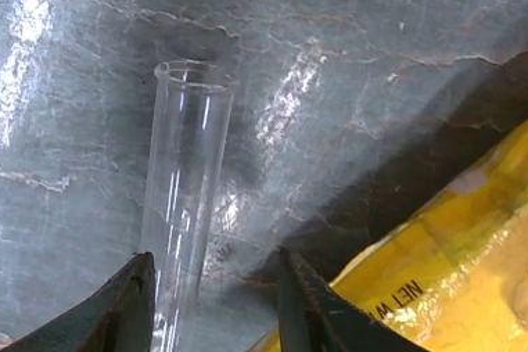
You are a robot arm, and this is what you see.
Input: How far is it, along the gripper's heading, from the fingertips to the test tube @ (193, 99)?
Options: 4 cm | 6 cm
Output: 4 cm
